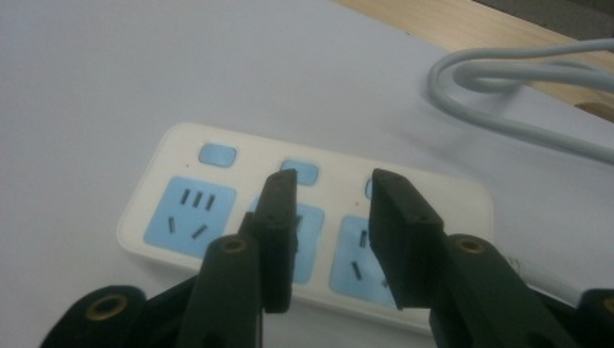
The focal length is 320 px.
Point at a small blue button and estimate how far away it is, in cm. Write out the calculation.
Position in the image: (217, 155)
Endpoints: (199, 151), (234, 158)
Apparent size = sqrt((234 - 199)^2 + (158 - 151)^2) = 36 px
Real size ≈ 1.8 cm
Distance from the camera = focal length * real size / apparent size = 320 * 1.8 / 36 = 16.0 cm
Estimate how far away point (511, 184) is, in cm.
18.2
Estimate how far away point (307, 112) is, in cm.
20.5
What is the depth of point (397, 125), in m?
0.200
